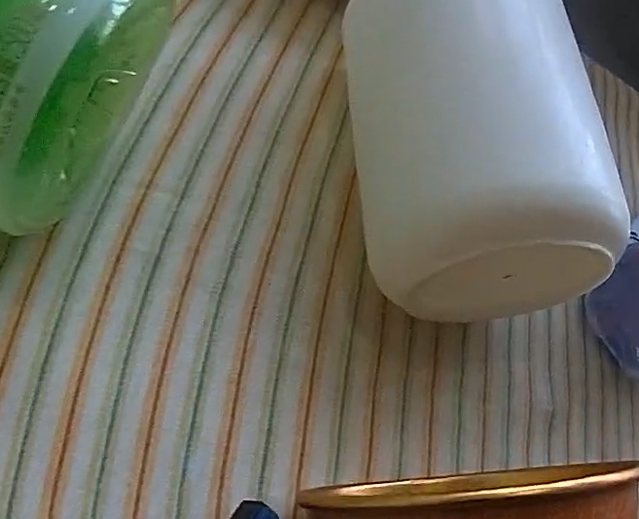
<question>Is the spot at pixel <585, 169> out past 0.094 m from the camera? (yes/no)</question>
<answer>yes</answer>
<question>What's the camera depth reading for the spot at pixel <549, 518>? (in metres)</question>
<answer>about 0.08 m</answer>
<question>What is the depth value of the spot at pixel <577, 56>? (in metres)</question>
<answer>about 0.15 m</answer>
<question>Out of the spot at pixel <379, 508> and the spot at pixel <229, 330>, which one is the farther away?</question>
<answer>the spot at pixel <229, 330></answer>
<question>How far away from the viewer does the spot at pixel <3, 344> sit? (in metres)</question>
<answer>about 0.12 m</answer>
<question>I want to know how far the spot at pixel <549, 518> is from the spot at pixel <577, 56>. (in metres)</question>
<answer>about 0.13 m</answer>
<question>Find the distance between the spot at pixel <343, 259> and the camera. (in metres)</question>
<answer>about 0.17 m</answer>
<question>What distance is there between the spot at pixel <379, 508> and the spot at pixel <343, 259>? (in metres)</question>
<answer>about 0.09 m</answer>
